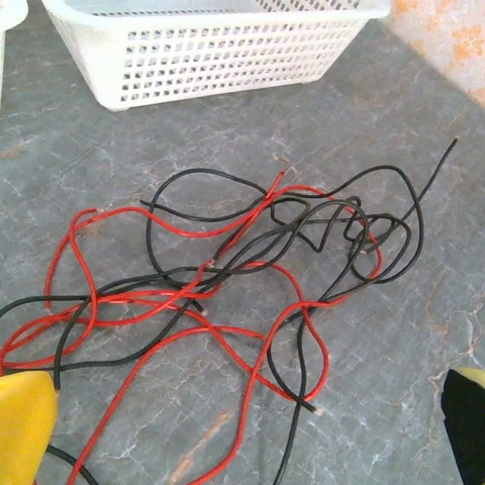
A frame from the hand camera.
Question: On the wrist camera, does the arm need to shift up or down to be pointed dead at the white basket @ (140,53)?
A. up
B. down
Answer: A. up

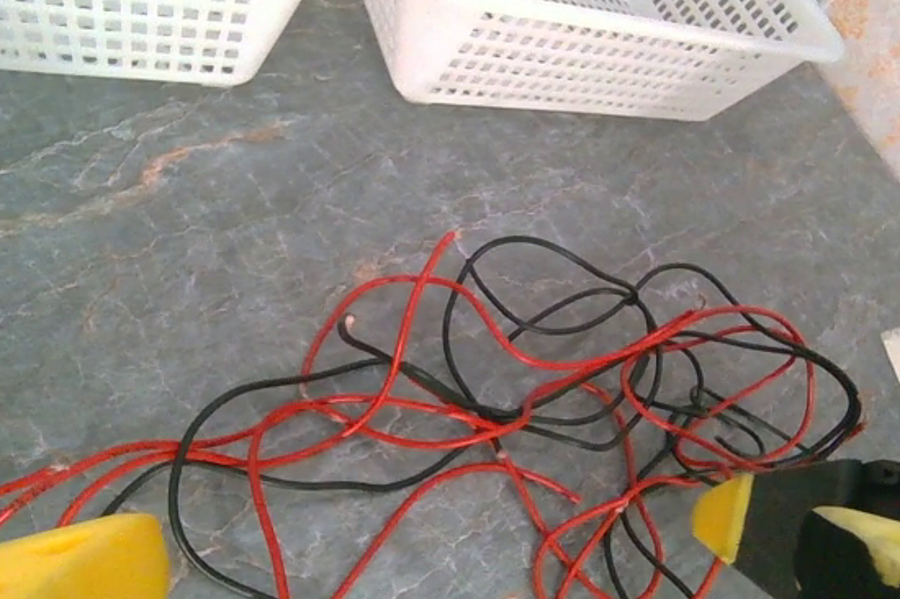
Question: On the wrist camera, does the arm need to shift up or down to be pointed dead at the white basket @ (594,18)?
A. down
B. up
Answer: B. up

